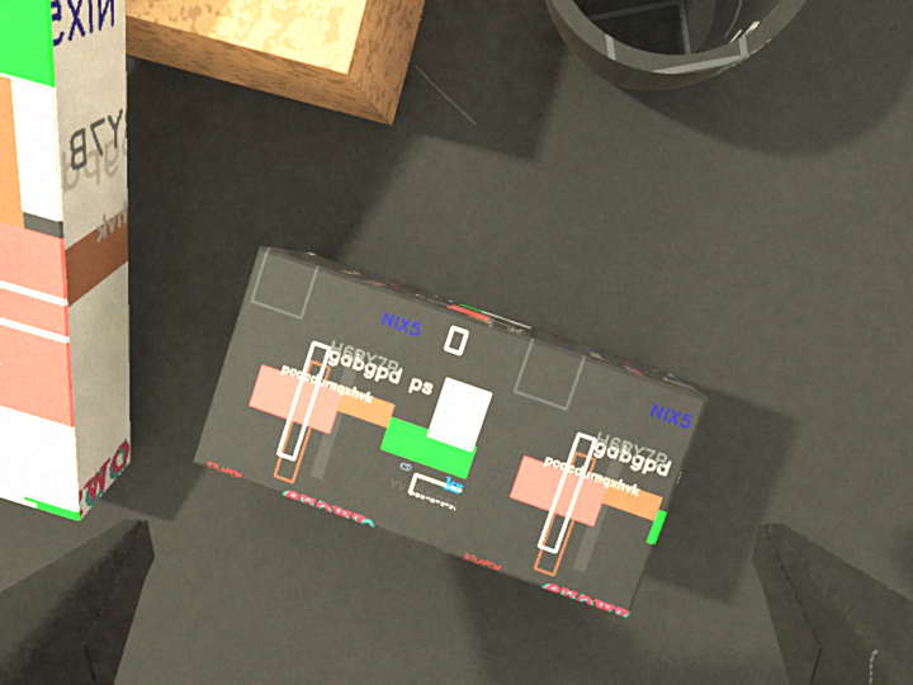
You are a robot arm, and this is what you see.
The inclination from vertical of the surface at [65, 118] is 0°.
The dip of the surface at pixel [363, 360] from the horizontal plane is 0°.
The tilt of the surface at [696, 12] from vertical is 90°.
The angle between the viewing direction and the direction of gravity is 6°.
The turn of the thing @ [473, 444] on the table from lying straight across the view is 18°.
